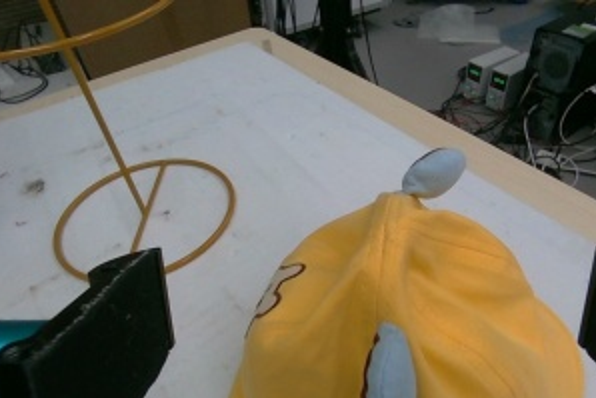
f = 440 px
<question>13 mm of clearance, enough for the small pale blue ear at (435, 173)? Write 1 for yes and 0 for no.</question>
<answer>0</answer>
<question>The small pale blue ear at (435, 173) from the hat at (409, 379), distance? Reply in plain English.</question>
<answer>100 mm or so.</answer>
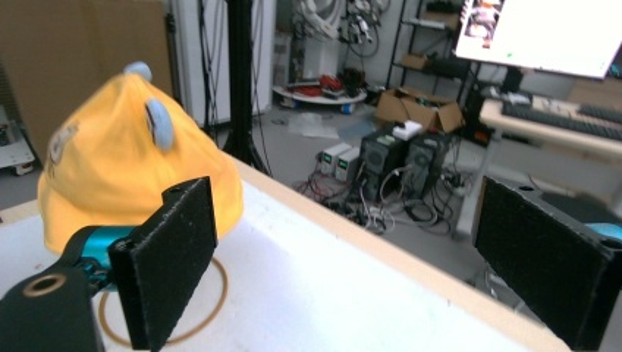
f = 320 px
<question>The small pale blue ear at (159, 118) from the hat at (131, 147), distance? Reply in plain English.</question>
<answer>41 mm or so.</answer>
